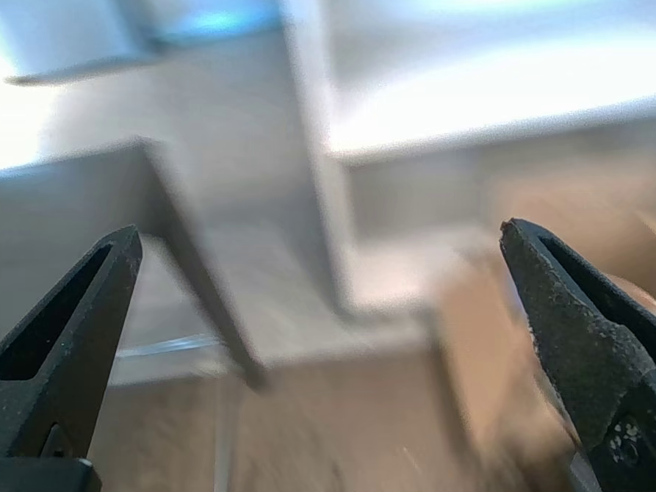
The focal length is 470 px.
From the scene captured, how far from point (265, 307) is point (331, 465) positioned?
36.7 centimetres

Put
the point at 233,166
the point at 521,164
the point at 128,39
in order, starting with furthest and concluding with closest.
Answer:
the point at 128,39 → the point at 233,166 → the point at 521,164

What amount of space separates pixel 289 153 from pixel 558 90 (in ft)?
2.896

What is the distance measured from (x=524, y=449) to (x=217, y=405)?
0.535 m

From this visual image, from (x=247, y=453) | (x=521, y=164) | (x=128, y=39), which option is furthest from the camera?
(x=128, y=39)

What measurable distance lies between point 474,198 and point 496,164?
0.101m

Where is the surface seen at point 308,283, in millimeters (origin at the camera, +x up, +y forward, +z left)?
(-85, 1060, 46)

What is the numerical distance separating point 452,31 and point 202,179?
0.838 meters

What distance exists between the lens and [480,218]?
97.4 cm

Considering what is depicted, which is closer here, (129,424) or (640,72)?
(640,72)

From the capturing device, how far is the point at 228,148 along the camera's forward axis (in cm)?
149.1

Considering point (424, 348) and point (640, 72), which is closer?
point (640, 72)

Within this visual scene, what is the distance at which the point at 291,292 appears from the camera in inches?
41.29

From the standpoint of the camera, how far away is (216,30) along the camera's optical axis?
85.07 inches

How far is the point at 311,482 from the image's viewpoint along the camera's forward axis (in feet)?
2.506

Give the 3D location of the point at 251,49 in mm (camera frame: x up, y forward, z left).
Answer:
(837, 2000, 330)

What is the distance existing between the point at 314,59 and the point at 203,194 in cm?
90.0

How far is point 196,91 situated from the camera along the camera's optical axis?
1.799 meters

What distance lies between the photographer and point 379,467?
77.1 cm

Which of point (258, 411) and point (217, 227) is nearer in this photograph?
point (258, 411)

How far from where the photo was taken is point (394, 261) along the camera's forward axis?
0.916 meters

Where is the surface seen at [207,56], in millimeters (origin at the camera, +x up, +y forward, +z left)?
(823, 2014, 526)

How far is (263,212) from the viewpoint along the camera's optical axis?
1.252 m
